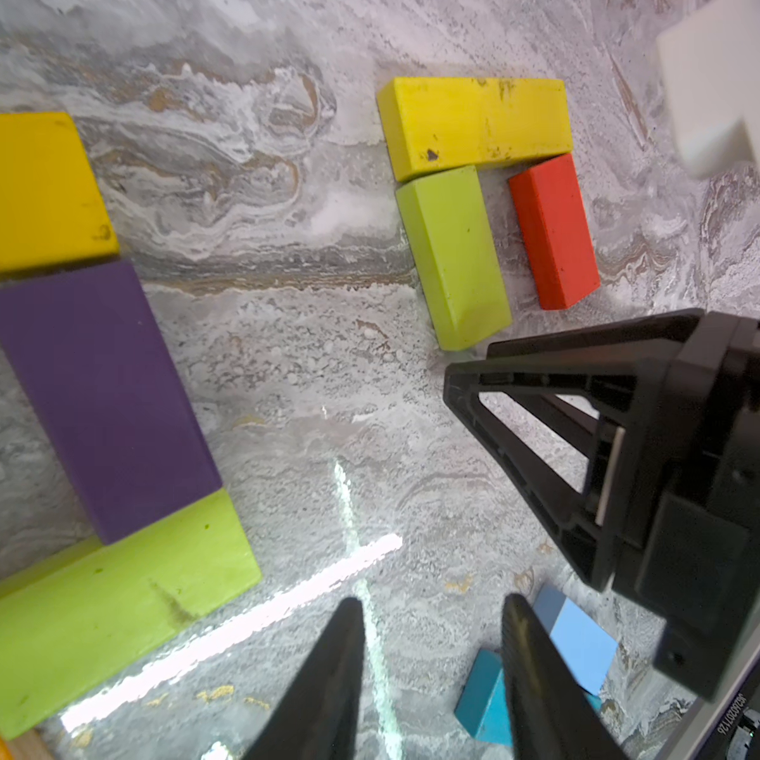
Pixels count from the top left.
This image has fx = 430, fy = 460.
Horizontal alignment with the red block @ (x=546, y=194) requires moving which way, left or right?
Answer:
Easy: right.
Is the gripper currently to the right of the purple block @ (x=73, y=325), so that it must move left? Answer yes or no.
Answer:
Yes
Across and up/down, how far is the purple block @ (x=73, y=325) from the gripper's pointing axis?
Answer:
It's 3.3 in to the left and 2.1 in up in the gripper's frame.
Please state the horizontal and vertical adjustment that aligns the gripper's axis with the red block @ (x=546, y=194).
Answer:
The in-plane displacement from the gripper axis to the red block @ (x=546, y=194) amounts to 1.9 in to the right and 2.7 in up.
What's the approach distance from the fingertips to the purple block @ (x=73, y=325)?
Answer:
Estimated 1.2 in.
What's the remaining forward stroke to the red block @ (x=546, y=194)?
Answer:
It's 5.3 in.
